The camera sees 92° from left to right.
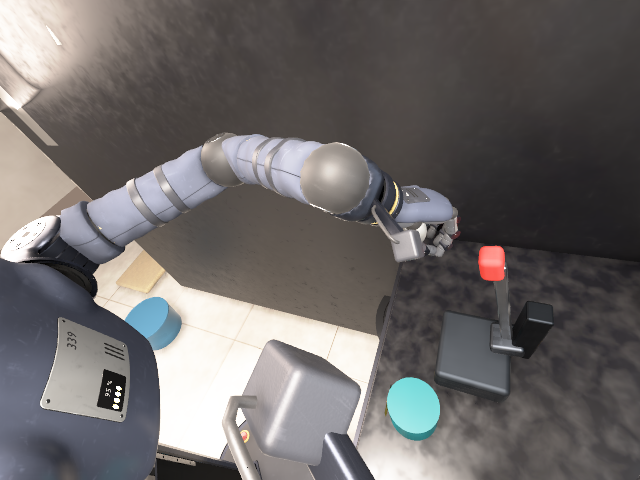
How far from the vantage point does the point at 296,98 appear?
29.77 inches

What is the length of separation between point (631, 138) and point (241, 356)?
1.847 m

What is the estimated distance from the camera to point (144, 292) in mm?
2309

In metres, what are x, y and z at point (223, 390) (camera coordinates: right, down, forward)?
(-0.534, 0.833, 1.723)

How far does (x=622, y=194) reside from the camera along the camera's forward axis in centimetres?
65.6

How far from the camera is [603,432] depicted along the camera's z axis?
581 mm

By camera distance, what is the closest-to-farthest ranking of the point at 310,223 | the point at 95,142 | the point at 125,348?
1. the point at 125,348
2. the point at 310,223
3. the point at 95,142

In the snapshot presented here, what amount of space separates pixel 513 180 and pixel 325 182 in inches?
24.36

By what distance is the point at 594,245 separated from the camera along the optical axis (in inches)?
30.57

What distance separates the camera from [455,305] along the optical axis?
2.635ft

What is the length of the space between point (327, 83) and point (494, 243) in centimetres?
63.2

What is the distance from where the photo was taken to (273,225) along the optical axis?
122.7 centimetres

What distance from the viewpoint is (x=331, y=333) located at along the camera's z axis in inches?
70.65

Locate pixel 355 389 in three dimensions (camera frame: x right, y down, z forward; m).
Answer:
(0.009, 0.039, 0.081)

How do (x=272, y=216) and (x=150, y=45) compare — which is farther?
(x=272, y=216)

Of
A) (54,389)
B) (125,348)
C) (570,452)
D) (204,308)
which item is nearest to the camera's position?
(54,389)

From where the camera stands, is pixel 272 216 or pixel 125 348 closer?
pixel 125 348

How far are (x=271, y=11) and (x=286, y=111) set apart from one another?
215mm

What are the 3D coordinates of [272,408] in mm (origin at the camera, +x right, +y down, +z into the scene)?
(-11, 40, 74)

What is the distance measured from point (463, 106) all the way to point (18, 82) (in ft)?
4.807

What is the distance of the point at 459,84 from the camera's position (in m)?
0.606

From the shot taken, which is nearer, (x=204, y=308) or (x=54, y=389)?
(x=54, y=389)

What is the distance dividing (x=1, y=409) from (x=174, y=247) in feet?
5.115
